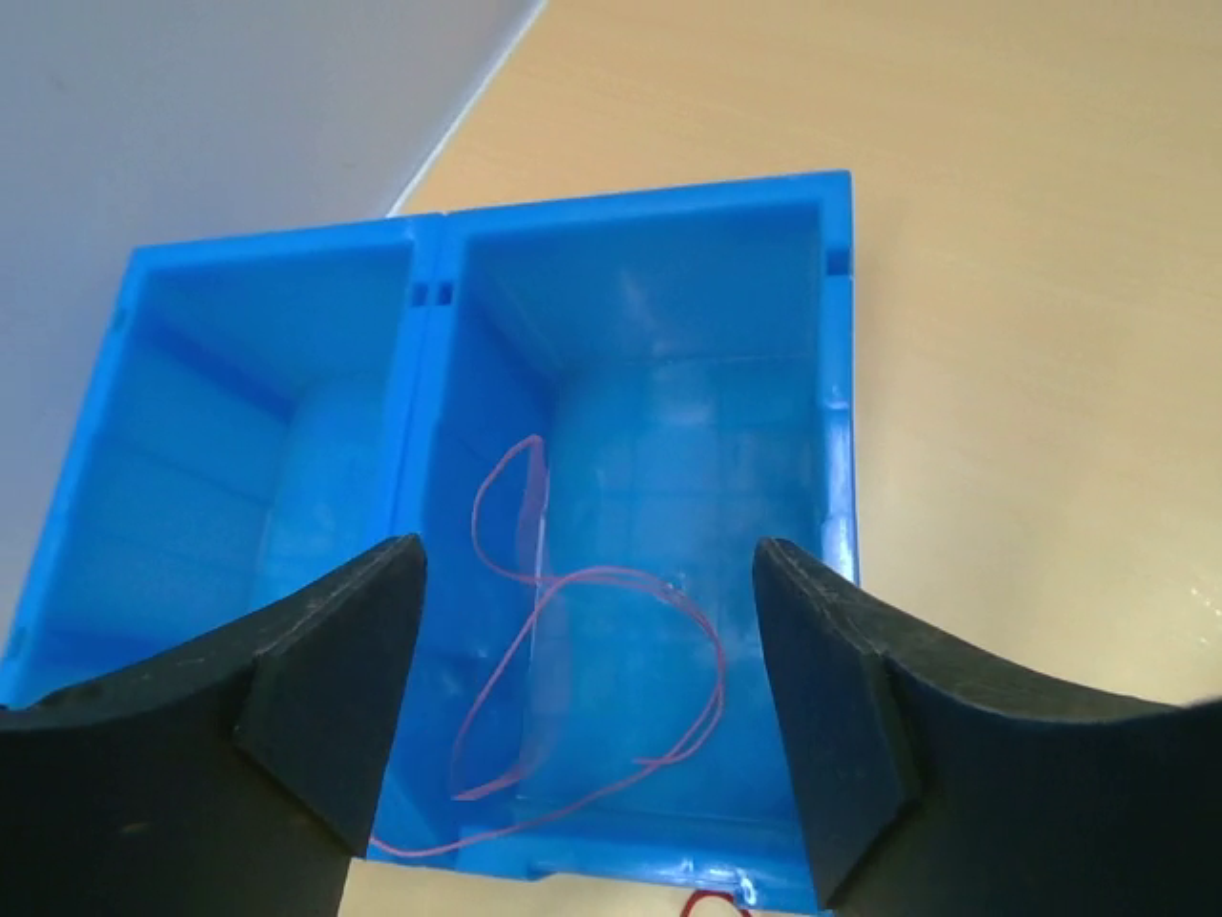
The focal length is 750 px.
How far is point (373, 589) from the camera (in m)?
0.122
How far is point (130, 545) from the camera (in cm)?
31.0
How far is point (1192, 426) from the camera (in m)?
0.303
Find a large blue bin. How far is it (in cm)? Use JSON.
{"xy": [308, 396], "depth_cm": 40.0}
